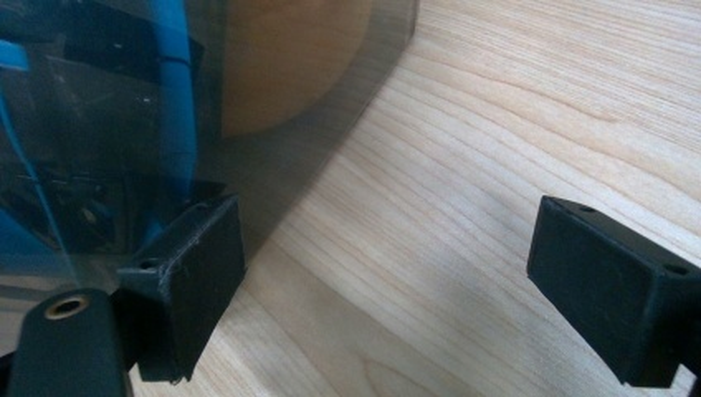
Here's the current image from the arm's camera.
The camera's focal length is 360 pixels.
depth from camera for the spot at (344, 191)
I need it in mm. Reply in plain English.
The z-distance from the camera to the spot at (344, 191) is 144 mm.
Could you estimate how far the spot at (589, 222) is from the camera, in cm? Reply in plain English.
In camera coordinates, the spot at (589, 222) has a depth of 7.7 cm.
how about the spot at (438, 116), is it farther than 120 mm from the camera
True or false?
true
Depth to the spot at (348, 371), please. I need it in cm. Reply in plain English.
Along the camera's viewing axis, the spot at (348, 371) is 11.2 cm out.
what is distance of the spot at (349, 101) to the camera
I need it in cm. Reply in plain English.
Relative to the camera, the spot at (349, 101) sits at a depth of 16.4 cm.
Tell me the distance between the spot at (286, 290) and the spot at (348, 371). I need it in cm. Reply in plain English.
Taking depth into account, the spot at (286, 290) and the spot at (348, 371) are 3.4 cm apart.
